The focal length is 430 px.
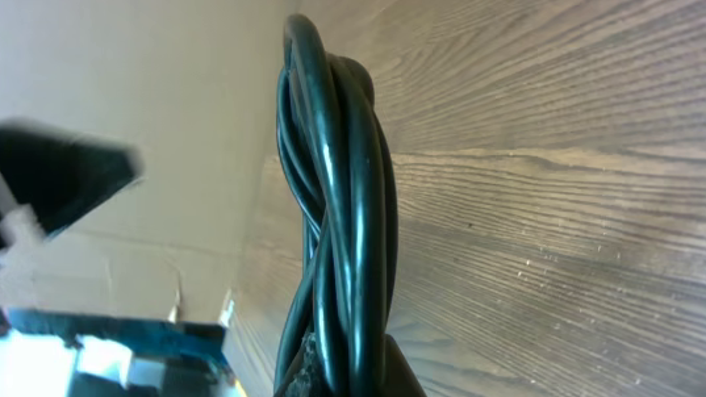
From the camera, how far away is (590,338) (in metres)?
0.255

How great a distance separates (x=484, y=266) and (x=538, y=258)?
51mm

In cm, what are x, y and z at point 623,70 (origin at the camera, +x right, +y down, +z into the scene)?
(17.7, -8.4, 27.0)

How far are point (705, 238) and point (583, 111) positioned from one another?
0.374 ft

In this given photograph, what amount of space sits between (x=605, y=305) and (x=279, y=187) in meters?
0.633

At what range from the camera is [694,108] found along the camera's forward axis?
231 millimetres

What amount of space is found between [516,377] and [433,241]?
14.0cm

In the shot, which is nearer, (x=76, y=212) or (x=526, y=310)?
(x=76, y=212)

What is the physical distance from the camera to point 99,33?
77.3 centimetres

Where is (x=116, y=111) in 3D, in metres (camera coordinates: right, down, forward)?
(-0.432, -0.160, 0.790)

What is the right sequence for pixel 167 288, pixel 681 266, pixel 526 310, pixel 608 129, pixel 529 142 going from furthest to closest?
pixel 167 288, pixel 529 142, pixel 526 310, pixel 608 129, pixel 681 266

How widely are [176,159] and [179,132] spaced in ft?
0.179

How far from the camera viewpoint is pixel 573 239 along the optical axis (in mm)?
278

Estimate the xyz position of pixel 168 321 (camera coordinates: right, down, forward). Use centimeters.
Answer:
(-36.4, 24.4, 85.5)

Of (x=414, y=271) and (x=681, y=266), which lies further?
(x=414, y=271)

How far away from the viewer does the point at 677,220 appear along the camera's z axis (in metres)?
0.227

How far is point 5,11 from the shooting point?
0.712 metres

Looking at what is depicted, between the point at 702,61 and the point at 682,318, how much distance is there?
14.3cm

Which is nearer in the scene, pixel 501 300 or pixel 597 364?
pixel 597 364

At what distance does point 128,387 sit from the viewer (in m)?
2.805

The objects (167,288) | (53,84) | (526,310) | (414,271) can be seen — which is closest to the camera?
(526,310)

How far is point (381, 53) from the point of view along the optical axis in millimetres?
562

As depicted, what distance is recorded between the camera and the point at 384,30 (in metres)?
0.568
